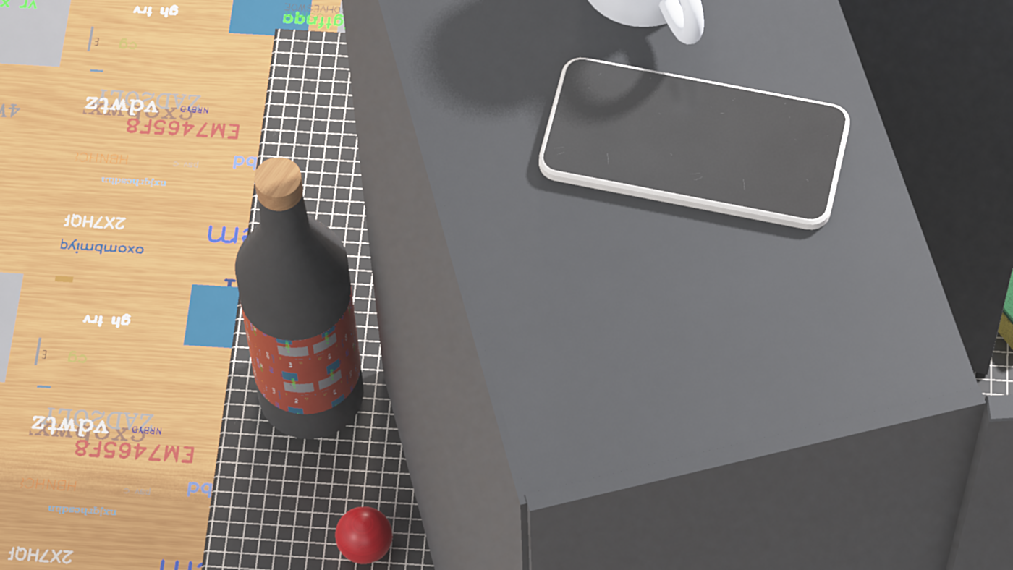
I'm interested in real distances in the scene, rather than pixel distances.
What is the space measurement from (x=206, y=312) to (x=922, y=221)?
3.456 ft

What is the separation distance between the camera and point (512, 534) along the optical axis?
5.341ft

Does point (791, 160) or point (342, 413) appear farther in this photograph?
point (342, 413)

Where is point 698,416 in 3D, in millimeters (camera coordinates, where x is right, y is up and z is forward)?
(92, -63, 1573)

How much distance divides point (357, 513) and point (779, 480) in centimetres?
72.3

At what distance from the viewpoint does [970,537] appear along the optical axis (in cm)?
168.6

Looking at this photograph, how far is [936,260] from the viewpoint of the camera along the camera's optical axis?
2.236m

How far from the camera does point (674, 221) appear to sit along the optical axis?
1.625 metres

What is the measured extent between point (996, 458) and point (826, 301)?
0.114 m

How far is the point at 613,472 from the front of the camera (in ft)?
5.115

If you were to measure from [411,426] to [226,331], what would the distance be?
0.907 meters

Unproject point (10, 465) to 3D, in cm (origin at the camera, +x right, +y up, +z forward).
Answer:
(-45.5, -16.6, 301.3)

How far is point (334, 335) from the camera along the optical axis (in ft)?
7.310

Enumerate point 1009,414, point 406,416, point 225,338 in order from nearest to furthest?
point 1009,414, point 406,416, point 225,338

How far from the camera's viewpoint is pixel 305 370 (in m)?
2.250

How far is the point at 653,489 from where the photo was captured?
156.3cm

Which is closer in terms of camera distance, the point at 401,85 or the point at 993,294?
the point at 401,85

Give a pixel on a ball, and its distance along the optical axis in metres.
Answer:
(363,534), 2.263 metres
